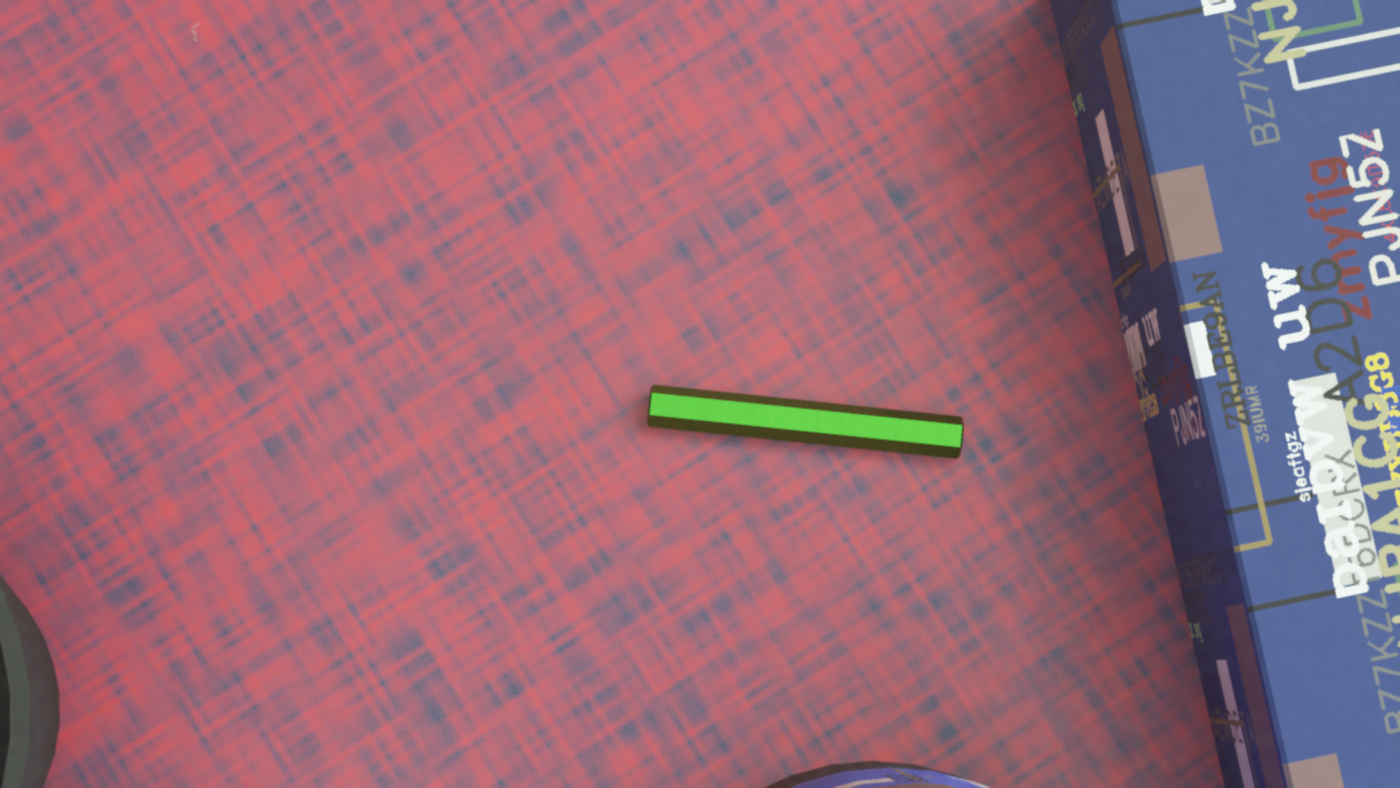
Q1. camera to pixel (898,474) distance pls
A1. roughly 0.516 m

Q2. Based on this photo, what's the distance between pixel (1201,49) and pixel (1391,753)?
A2. roughly 0.119 m

Q3. Straight-line distance, pixel (1209,209) to pixel (123,415)?
A3. roughly 0.200 m

